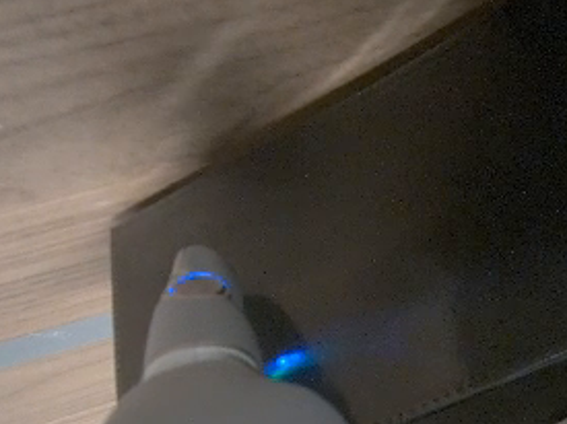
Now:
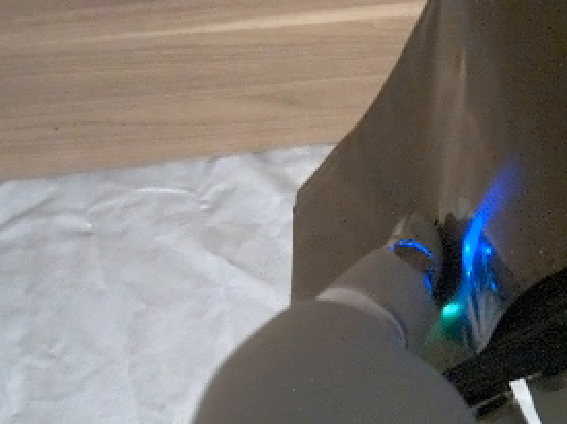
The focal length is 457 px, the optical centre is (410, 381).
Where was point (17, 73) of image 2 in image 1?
out of view
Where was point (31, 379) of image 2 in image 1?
out of view
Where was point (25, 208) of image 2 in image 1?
out of view
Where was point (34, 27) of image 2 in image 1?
out of view
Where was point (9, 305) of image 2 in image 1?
out of view
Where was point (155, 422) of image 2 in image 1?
out of view
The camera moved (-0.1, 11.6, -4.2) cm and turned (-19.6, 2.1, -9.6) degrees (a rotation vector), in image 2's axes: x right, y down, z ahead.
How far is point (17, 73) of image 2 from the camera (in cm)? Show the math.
Match in image 1: out of view, so can't triangulate
Depth ≈ 34.2 cm
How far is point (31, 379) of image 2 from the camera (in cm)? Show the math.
Match in image 1: out of view, so can't triangulate
Depth ≈ 47.2 cm
